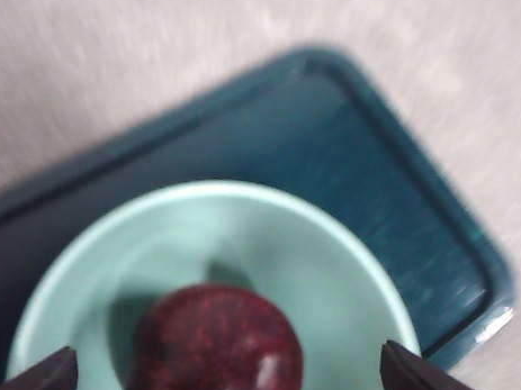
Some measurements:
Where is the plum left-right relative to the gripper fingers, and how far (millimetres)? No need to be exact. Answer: left by 6
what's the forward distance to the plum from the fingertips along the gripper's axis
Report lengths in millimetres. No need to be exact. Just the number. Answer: 20
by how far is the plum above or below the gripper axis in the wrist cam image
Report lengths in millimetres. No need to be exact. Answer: down by 20
